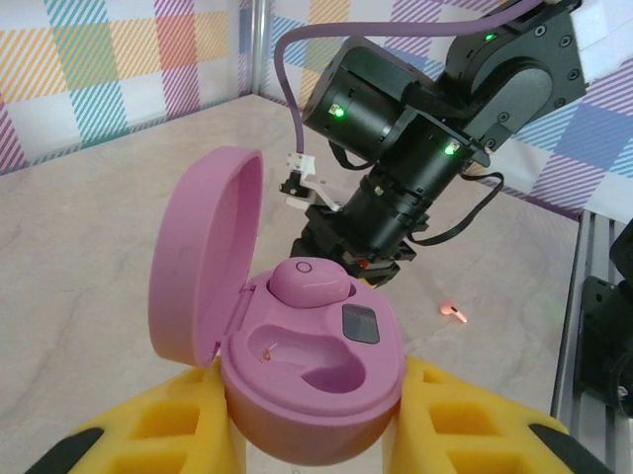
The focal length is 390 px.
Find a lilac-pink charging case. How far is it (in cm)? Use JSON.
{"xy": [326, 379], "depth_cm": 8.0}
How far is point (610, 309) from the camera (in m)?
0.42
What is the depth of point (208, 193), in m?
0.06
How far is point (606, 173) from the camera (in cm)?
63.7
